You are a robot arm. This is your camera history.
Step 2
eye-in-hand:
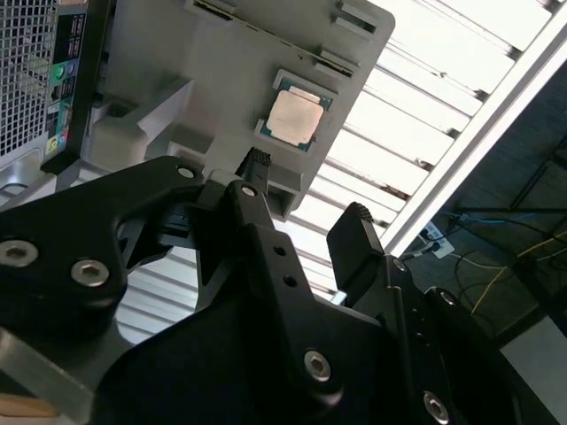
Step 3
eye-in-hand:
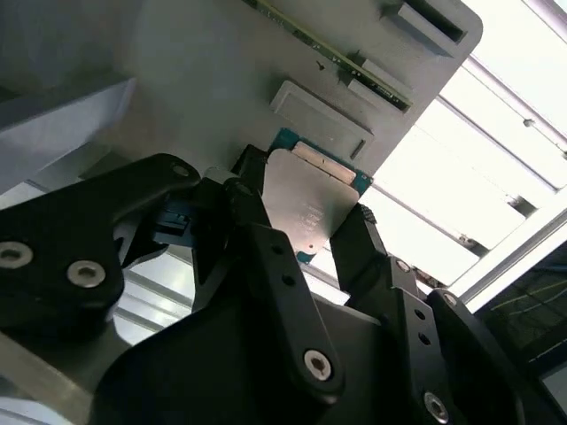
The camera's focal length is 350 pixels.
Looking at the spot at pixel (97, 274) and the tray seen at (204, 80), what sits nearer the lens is the spot at pixel (97, 274).
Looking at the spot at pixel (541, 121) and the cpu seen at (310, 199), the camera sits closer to the cpu seen at (310, 199).
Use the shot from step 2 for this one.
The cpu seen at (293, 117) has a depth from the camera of 31.4 centimetres.
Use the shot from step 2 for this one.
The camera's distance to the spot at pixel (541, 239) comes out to 131.8 centimetres.
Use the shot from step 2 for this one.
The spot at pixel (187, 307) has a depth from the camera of 48.2 centimetres.
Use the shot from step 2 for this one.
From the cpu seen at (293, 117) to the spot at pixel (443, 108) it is 14.1 centimetres.
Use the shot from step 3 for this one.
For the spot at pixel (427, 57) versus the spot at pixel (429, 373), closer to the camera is the spot at pixel (429, 373).
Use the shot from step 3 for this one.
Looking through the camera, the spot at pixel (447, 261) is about 24.8 centimetres away.
